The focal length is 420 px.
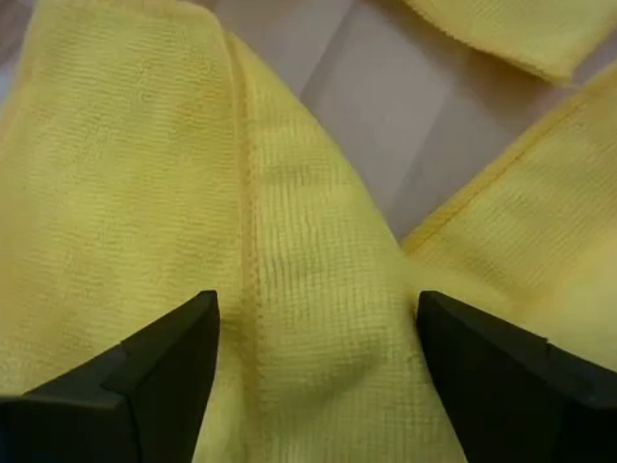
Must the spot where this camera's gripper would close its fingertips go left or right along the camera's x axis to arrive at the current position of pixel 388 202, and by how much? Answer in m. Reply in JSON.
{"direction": "right", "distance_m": 0.024}

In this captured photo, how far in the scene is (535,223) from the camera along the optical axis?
13.6cm

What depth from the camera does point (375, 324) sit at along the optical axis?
0.334 ft

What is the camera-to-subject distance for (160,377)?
0.066m

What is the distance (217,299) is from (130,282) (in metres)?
0.031

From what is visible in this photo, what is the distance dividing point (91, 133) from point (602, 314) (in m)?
0.161

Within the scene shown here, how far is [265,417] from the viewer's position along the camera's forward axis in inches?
3.97

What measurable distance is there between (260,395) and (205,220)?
5.1 centimetres

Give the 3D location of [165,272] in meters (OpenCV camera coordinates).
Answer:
(-0.041, 0.012, 0.117)

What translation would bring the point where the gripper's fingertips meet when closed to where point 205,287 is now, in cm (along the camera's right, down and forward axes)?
(-3.2, -0.5, 0.4)

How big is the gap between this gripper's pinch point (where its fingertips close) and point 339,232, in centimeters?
2.1

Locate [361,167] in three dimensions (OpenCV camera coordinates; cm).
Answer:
(1.8, -2.2, 14.4)

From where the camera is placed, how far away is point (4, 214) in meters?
0.121

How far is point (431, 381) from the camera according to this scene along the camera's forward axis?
3.98 inches

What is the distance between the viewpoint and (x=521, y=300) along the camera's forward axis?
131mm

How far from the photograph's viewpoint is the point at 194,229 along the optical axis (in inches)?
4.72

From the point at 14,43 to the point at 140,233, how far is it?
0.091m

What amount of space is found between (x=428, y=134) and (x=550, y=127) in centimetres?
3.9

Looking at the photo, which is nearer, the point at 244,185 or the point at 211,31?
the point at 244,185

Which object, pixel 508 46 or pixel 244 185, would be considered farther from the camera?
pixel 508 46

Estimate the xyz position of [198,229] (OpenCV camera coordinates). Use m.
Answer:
(-0.032, -0.001, 0.120)

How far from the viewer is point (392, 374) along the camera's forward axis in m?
0.101

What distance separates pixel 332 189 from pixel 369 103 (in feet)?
0.151

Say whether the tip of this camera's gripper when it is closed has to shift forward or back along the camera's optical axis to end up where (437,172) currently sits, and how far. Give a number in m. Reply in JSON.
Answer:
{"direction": "forward", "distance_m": 0.035}

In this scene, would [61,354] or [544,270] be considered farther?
[544,270]
